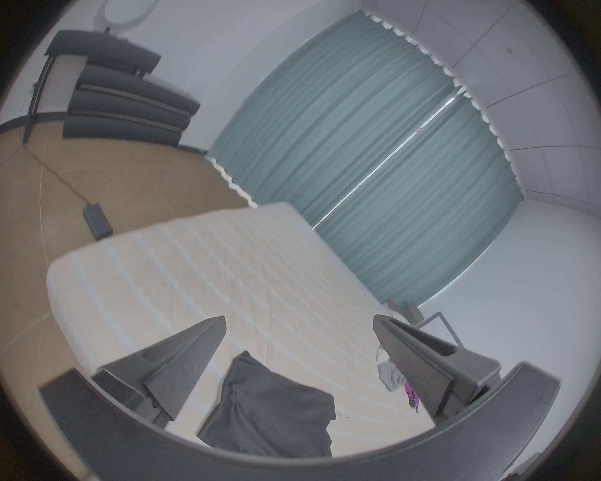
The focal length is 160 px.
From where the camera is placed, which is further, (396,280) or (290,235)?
(396,280)

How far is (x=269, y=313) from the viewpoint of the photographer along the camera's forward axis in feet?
1.472

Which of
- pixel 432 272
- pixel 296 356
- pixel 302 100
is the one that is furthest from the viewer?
pixel 432 272

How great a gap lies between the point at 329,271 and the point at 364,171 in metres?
1.097

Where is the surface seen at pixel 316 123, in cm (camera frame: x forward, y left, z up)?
(145.6, -16.8, 121.8)

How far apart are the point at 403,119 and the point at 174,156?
2.339 metres

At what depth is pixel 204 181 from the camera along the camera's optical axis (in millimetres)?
1447

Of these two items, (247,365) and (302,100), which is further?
(302,100)

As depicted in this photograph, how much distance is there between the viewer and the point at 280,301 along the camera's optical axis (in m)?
0.523

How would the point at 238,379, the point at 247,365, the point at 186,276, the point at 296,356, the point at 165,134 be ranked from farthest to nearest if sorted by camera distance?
the point at 165,134 > the point at 296,356 > the point at 186,276 > the point at 247,365 > the point at 238,379

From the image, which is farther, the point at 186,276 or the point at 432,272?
the point at 432,272

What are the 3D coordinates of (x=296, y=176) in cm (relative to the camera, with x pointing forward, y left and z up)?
(166.9, 4.4, 68.7)

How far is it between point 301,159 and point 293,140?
9.29 inches

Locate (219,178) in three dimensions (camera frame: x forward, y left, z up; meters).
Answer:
(1.736, 0.957, 0.737)

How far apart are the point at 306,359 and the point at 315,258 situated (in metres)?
0.662

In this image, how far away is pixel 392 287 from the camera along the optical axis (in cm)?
177.8

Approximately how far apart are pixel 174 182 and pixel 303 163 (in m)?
1.235

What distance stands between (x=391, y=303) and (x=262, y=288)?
1849 mm

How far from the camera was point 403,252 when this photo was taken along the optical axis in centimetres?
162.2

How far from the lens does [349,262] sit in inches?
70.85

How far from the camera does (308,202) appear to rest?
171.3cm

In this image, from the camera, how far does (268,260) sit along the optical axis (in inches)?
24.81

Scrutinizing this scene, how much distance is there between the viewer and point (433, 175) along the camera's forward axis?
131.2 centimetres
